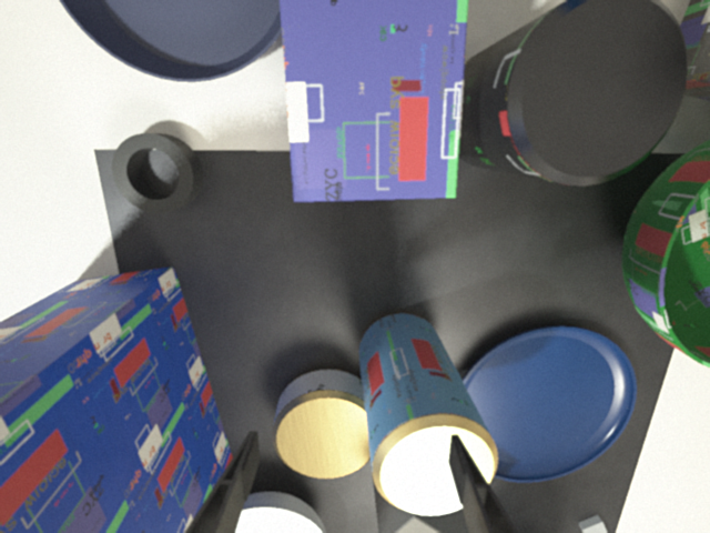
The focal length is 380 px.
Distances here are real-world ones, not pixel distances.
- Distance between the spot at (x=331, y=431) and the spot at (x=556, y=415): 203mm
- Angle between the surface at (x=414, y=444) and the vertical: 90°
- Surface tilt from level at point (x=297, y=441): 0°
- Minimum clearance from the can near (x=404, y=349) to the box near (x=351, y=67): 103mm
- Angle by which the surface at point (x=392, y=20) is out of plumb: 90°
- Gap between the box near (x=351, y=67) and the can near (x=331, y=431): 150mm
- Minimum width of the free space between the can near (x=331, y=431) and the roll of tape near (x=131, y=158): 157mm
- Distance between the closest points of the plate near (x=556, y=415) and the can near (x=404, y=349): 25mm
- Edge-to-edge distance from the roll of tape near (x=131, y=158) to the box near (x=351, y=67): 71mm
